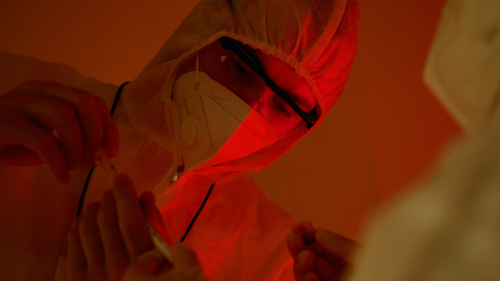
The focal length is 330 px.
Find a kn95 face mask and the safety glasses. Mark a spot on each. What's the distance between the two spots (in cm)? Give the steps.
Kn95 face mask: at (215, 123), depth: about 37.5 cm
Safety glasses: at (268, 81), depth: about 37.5 cm
Offset across the image: about 7.6 cm
Depth offset = 37.5 - 37.5 = 0.0 cm
Straight-line distance = sqrt(offset across the image^2 + depth offset^2) = sqrt(7.6^2 + 0.0^2) = 7.6 cm
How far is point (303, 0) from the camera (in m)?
0.370
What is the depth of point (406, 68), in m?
0.561
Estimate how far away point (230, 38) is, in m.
0.376
